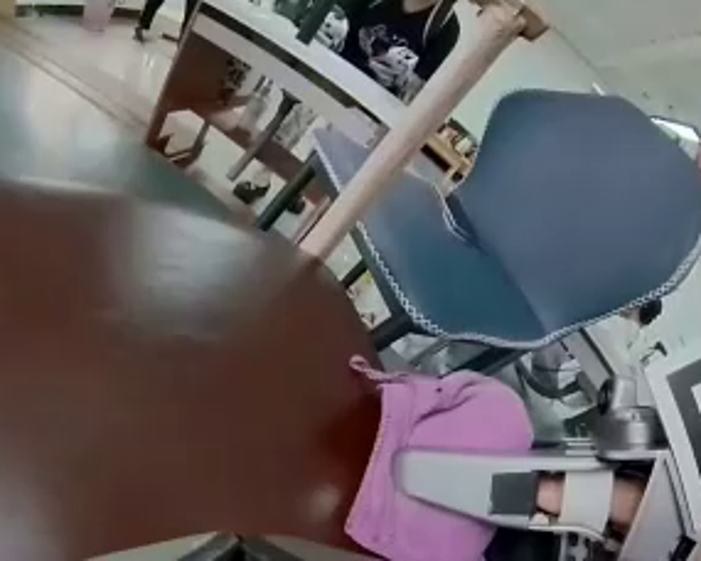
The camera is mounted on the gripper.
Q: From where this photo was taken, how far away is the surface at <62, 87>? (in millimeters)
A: Around 986 mm.
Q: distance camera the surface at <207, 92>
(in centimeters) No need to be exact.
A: Around 114 cm.
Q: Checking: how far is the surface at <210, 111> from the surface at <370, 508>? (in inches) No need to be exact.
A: Around 49 in.
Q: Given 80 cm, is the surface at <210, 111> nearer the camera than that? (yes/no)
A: No.
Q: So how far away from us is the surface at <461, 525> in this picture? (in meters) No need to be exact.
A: Around 0.17 m.
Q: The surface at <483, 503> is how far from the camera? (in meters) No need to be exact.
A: Around 0.15 m.
